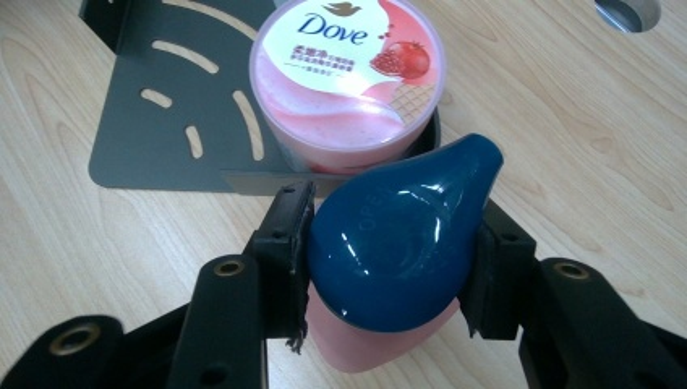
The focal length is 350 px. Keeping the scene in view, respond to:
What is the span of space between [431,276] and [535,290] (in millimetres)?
21

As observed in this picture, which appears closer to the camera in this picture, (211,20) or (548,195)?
(548,195)

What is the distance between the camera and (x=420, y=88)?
168 millimetres

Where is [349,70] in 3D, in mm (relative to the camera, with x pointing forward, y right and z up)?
(170, 3, 60)

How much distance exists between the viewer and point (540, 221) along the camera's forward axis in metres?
0.225

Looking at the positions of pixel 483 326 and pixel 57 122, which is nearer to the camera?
pixel 483 326

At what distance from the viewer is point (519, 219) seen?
0.225m

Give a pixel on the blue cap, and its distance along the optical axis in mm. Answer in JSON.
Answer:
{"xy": [401, 243], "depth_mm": 81}

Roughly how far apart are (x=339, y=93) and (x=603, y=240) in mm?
192

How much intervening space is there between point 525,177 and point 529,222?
1.21 inches

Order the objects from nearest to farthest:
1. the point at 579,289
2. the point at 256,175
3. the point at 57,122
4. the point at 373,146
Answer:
the point at 579,289, the point at 373,146, the point at 256,175, the point at 57,122

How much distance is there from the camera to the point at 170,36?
260 millimetres

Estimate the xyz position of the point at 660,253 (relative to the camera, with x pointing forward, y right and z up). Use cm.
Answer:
(22.0, 19.9, -3.8)

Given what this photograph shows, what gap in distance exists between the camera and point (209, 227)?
0.222 meters

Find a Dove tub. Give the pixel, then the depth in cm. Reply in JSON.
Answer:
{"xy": [347, 76], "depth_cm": 16.9}

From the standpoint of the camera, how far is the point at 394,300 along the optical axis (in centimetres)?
7.9

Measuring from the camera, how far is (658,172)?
23.4 centimetres

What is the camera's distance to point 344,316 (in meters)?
0.083

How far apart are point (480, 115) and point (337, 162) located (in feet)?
0.423
